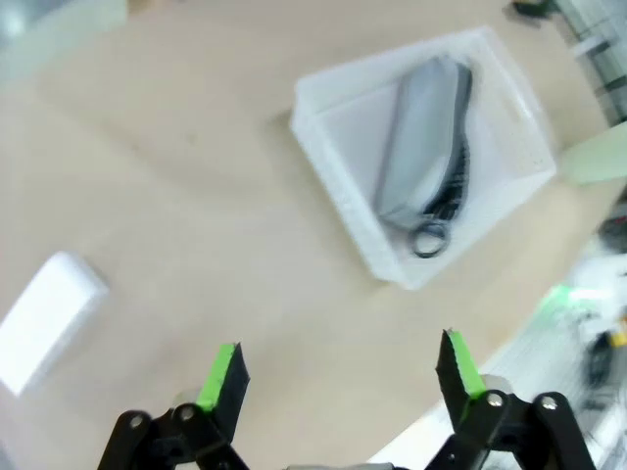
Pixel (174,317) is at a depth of 0.321 m.
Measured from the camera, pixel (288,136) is 0.374 m away.
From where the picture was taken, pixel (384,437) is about 0.369 m away.
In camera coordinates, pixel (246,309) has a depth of 0.343 m.
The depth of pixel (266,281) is 0.352 m.
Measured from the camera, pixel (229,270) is 0.342 m away.
